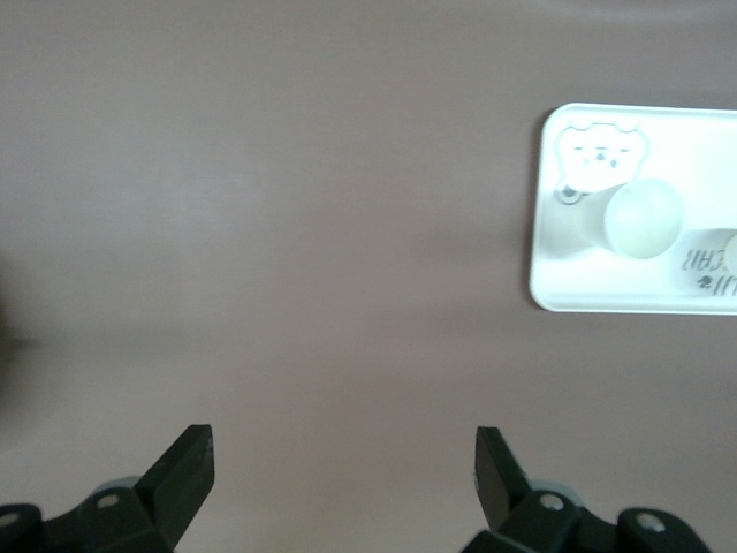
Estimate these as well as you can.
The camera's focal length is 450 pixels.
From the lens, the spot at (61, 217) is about 46.8 centimetres away.
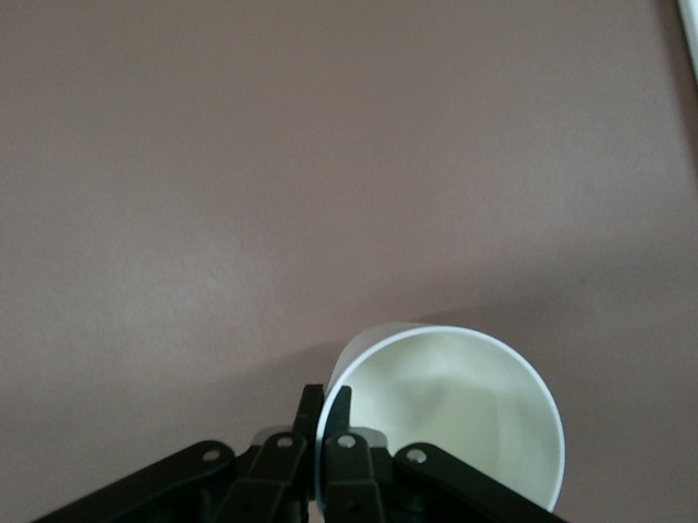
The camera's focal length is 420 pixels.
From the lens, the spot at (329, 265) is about 26.1 centimetres away.
